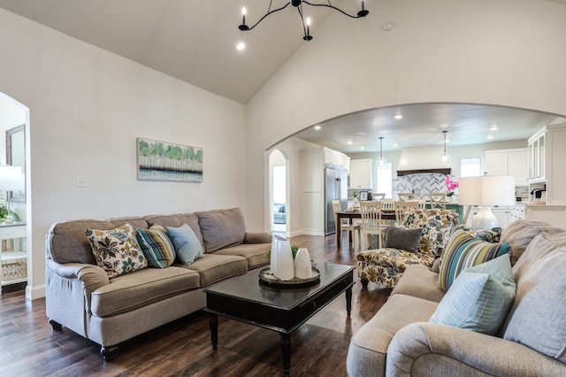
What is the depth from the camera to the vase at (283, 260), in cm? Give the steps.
Edges: (281, 235), (281, 280)
Physical size parallel to the image plane ≈ 33.4 cm
Apparent size = 280 - 235 = 45 px
Focal length ≈ 300 px
Distance from the camera = focal length × physical size / apparent size = 300 × 33.4 / 45 = 222.7 cm
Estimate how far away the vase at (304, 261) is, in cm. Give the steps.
Edges: (302, 247), (303, 279)
Physical size parallel to the image plane ≈ 23.7 cm
Apparent size = √((303 - 302)² + (279 - 247)²) = 32 px
Distance from the camera = focal length × physical size / apparent size = 300 × 23.7 / 32 = 222.2 cm
